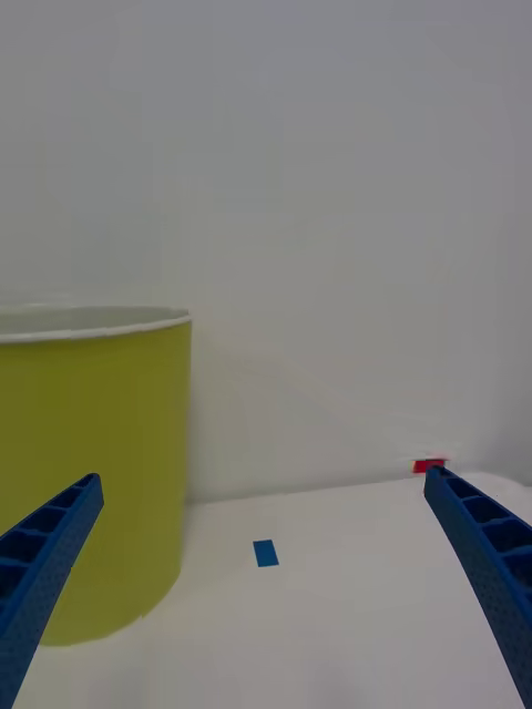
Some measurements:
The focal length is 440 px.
Let me know the depth of pixel (223,314).
approximately 45.2 centimeters

How much farther than pixel (120,424) is pixel (389,533) from the camera?
approximately 15.3 centimeters

For pixel (32,484) and pixel (151,290), which is farther from the camera?
pixel (151,290)

From the camera, how far is pixel (225,577)?
approximately 37.8 centimeters

